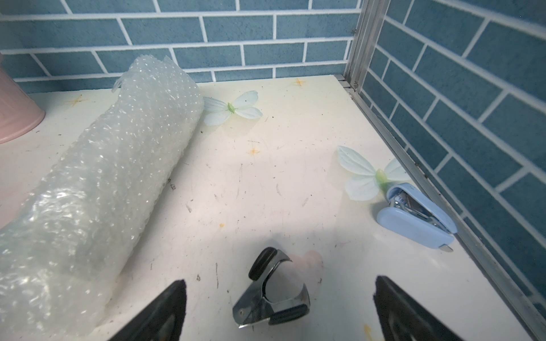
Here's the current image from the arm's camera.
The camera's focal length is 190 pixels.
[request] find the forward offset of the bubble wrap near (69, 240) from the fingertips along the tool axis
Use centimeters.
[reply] In the gripper's forward direction, the gap from the tips to the bubble wrap near (69, 240) measures 2.6 cm.
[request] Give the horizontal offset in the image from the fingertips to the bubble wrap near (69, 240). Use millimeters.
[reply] The side-to-side move that centers the gripper on the bubble wrap near (69, 240) is 129 mm left.
